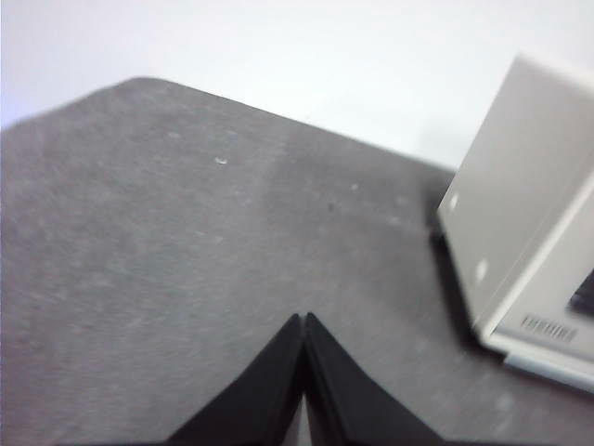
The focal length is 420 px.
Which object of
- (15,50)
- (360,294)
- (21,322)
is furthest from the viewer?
(15,50)

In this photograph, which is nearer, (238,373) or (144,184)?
(238,373)

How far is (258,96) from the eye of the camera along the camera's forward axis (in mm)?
718

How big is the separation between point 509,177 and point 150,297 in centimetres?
29.3

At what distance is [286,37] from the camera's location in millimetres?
668

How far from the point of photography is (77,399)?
22.1 centimetres

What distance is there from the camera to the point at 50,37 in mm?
703

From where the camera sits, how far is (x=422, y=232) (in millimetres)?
503

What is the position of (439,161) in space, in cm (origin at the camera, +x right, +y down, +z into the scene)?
(23.7, -10.9, 74.0)

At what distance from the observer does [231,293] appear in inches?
12.62

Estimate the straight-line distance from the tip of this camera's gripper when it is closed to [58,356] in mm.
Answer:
186

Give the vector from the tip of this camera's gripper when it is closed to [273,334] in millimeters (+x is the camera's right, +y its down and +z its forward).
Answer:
(-23, 49, 174)

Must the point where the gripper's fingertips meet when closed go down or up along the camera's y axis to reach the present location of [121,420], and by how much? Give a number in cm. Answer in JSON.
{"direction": "down", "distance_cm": 7.2}

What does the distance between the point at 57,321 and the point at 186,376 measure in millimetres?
86

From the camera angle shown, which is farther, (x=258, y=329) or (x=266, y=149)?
(x=266, y=149)

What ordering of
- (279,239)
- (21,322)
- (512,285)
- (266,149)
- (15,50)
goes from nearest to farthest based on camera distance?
(21,322) < (512,285) < (279,239) < (266,149) < (15,50)

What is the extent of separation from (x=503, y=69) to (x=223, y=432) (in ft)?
2.367

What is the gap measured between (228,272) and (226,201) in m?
0.115

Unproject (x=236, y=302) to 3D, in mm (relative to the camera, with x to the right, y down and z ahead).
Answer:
(-51, 59, 315)

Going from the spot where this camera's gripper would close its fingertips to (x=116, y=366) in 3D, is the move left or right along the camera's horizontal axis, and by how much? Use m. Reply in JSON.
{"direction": "left", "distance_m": 0.109}

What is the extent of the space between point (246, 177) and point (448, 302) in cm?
25.9

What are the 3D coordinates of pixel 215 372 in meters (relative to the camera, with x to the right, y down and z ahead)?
(-0.054, 0.091, 0.258)

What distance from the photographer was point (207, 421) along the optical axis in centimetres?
7.3

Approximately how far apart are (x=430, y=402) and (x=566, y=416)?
0.115 meters

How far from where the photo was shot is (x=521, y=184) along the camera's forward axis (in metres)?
0.324

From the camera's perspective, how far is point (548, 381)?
1.116 ft

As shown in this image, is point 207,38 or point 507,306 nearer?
point 507,306
